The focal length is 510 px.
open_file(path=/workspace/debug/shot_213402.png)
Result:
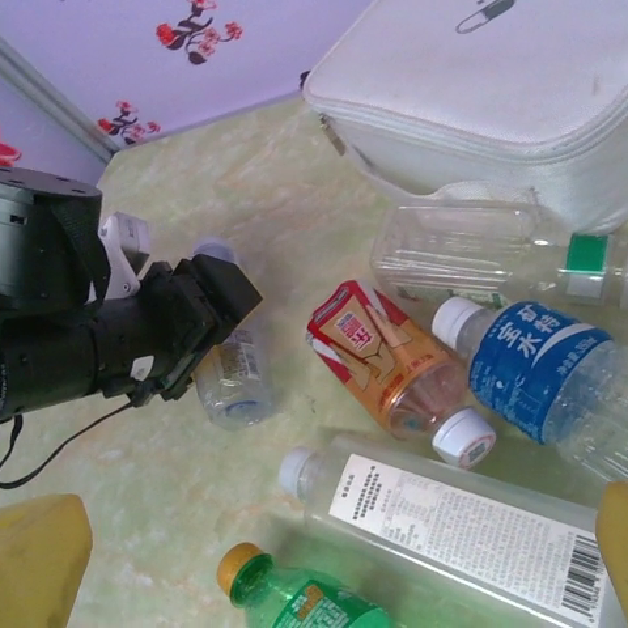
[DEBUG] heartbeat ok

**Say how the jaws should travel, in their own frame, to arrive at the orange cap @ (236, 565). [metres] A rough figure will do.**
left by 0.06; down by 0.18; forward by 0.13

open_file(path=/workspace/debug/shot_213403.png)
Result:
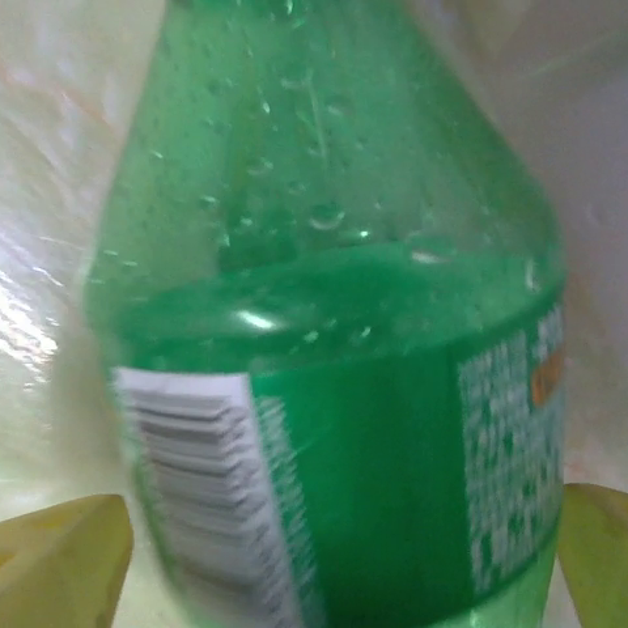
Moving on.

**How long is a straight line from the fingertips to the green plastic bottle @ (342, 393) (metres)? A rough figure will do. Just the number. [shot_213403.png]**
0.04

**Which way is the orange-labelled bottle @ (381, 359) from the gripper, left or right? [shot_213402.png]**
right

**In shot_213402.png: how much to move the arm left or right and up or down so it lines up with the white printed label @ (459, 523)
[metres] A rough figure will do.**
right by 0.05; down by 0.11

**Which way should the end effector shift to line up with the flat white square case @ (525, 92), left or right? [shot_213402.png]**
right

